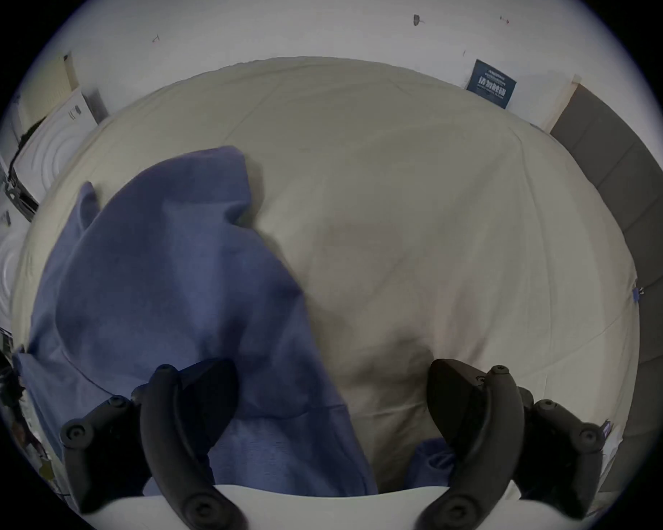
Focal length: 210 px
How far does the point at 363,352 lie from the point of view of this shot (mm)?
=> 83 mm
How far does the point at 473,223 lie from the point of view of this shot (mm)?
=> 113 mm
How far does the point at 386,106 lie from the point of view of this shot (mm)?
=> 178 mm
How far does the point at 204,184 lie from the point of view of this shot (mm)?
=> 118 mm
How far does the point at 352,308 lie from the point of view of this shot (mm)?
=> 90 mm
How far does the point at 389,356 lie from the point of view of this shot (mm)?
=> 83 mm
